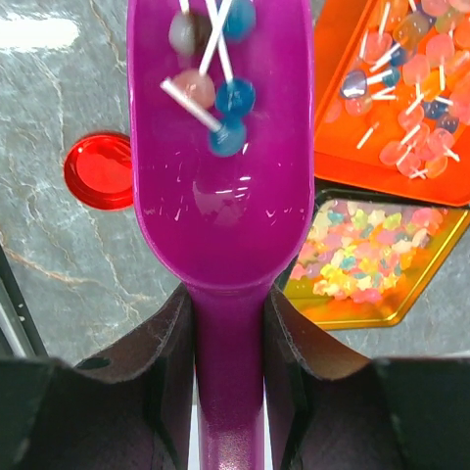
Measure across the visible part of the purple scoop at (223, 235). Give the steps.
Actual size ≈ 5.1 cm
Endpoints: (144, 235), (305, 235)
Size in the image = 305 - 144 = 161 px
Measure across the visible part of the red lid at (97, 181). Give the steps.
Actual size ≈ 6.1 cm
Endpoints: (96, 133), (99, 209)
Size in the image = √((99 - 96)² + (209 - 133)²) = 76 px
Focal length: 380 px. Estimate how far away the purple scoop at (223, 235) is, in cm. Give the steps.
Depth = focal length × actual size / size in the image = 380 × 5.1 / 161 = 12.0 cm
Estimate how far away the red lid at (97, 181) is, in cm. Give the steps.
Depth = focal length × actual size / size in the image = 380 × 6.1 / 76 = 30.5 cm
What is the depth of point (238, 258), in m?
0.121
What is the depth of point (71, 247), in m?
0.340
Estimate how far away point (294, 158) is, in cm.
12.2
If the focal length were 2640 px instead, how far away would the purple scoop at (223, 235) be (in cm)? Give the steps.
Depth = focal length × actual size / size in the image = 2640 × 5.1 / 161 = 83.6 cm
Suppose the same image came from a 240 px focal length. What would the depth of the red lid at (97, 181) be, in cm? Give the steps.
Depth = focal length × actual size / size in the image = 240 × 6.1 / 76 = 19.3 cm
